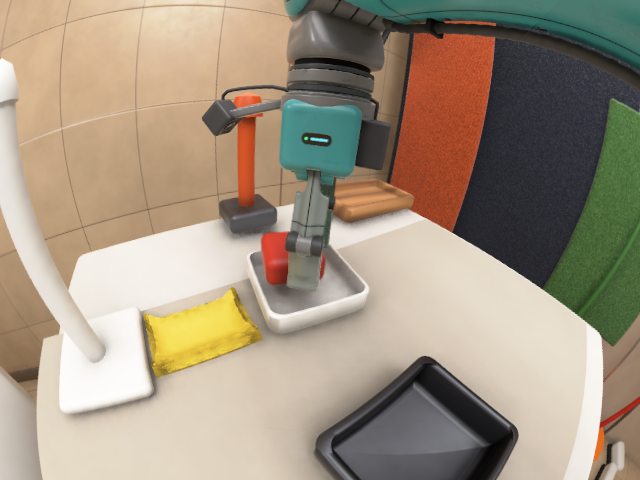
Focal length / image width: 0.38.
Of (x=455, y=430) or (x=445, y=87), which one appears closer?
(x=455, y=430)

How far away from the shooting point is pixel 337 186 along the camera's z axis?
0.487 metres

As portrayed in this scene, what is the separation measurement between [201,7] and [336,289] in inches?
36.70

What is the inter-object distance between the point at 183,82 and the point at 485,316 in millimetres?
948

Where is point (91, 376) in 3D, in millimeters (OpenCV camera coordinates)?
(-177, 106, 104)

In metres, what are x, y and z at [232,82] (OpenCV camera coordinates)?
(-0.305, -0.549, 0.679)

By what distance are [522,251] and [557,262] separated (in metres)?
0.174

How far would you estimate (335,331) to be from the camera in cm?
20.7

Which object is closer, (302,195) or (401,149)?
(302,195)

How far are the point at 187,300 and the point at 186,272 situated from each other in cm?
5.4

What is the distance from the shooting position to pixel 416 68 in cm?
84.8

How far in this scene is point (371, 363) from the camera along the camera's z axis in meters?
0.179

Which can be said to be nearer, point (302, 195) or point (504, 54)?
point (302, 195)

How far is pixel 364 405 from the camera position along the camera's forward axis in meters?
0.118

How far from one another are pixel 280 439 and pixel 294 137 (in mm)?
197

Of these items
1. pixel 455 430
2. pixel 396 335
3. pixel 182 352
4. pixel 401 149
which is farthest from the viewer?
pixel 401 149

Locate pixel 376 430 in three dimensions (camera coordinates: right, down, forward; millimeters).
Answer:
(38, 128, 124)

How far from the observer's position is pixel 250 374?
16.0 cm

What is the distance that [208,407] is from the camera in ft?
0.424

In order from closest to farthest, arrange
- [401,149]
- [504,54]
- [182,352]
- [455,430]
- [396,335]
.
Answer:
[455,430], [182,352], [396,335], [504,54], [401,149]

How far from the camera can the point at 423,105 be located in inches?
35.25

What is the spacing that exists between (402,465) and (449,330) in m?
0.147

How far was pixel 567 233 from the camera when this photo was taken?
1.919 ft
